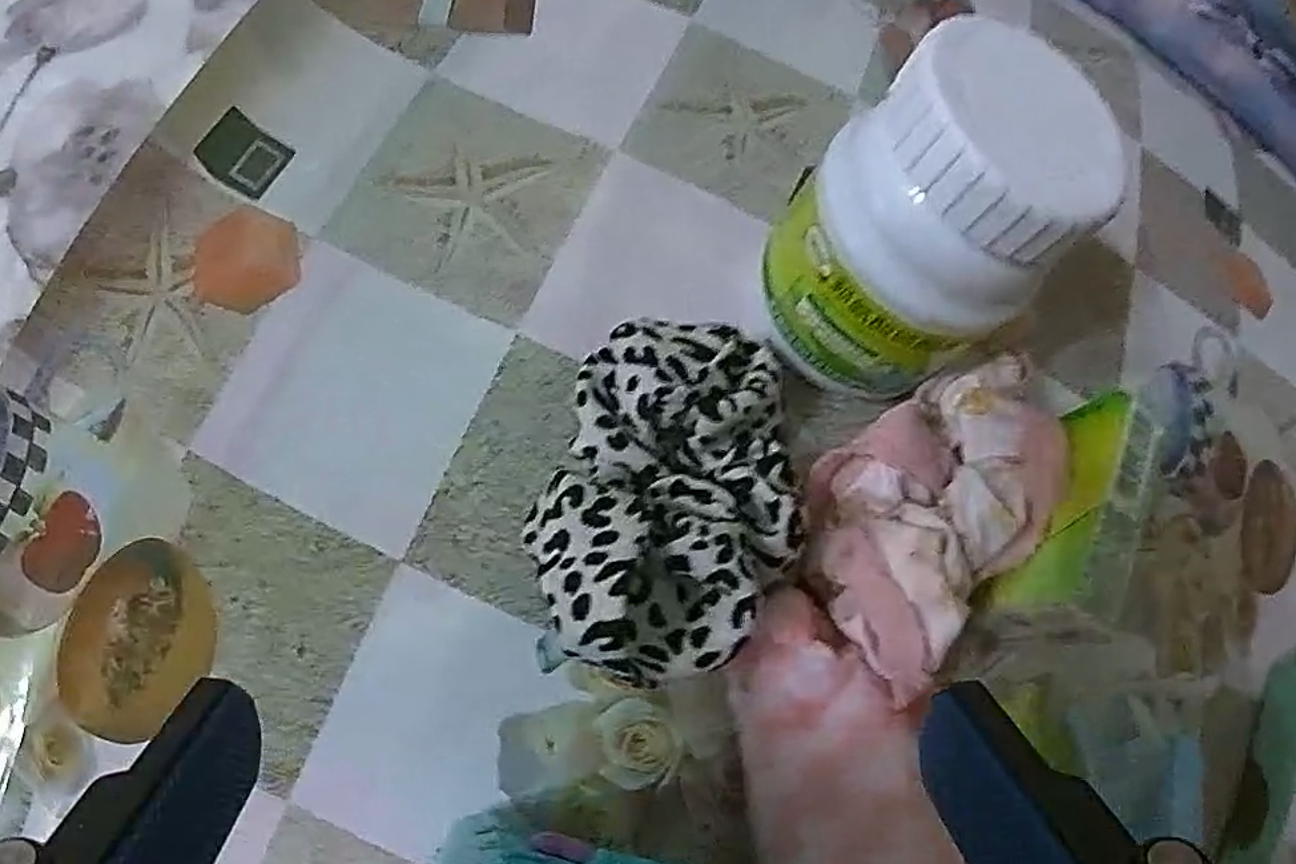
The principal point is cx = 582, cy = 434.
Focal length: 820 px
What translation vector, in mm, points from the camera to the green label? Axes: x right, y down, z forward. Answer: (60, -36, 174)
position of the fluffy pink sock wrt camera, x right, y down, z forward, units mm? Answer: (56, 79, 151)
